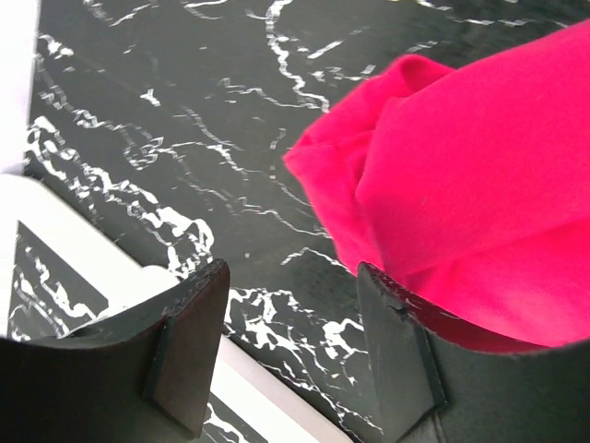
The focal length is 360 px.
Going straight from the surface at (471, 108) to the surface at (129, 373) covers 12.0cm.
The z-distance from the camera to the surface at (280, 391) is 23.3cm.
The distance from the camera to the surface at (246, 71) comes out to 20.5cm.
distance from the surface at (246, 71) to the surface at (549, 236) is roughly 16.9cm
